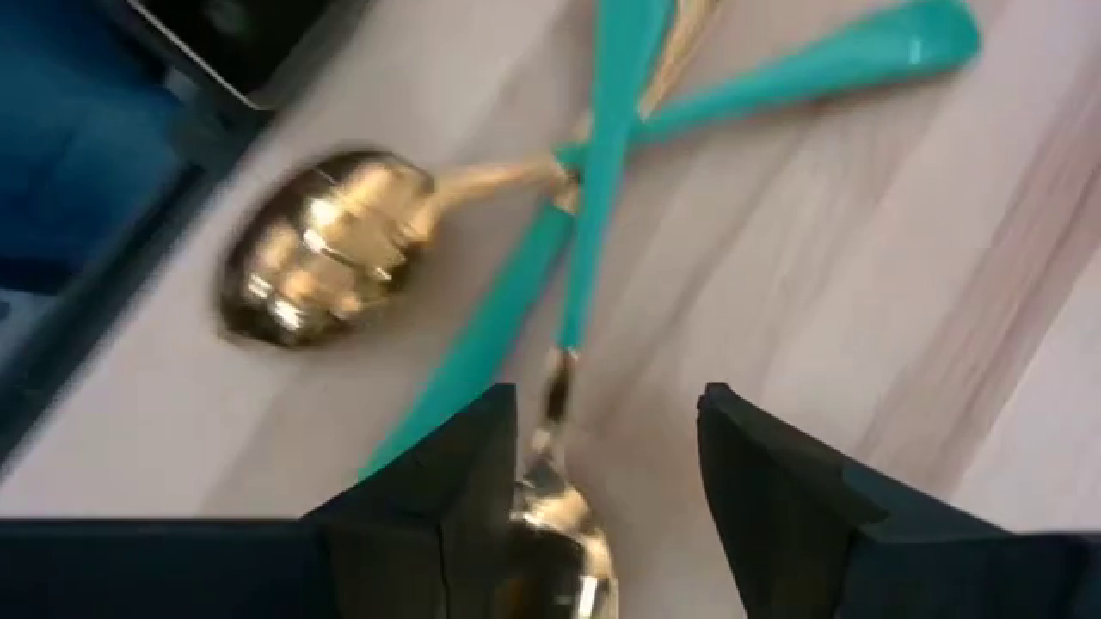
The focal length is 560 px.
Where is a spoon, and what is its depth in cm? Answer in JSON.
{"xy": [322, 257], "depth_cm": 11.4}
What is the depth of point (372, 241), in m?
0.11
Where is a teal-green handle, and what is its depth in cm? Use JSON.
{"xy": [465, 375], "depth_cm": 11.8}
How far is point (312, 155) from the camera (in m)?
0.13
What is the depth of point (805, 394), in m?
0.12
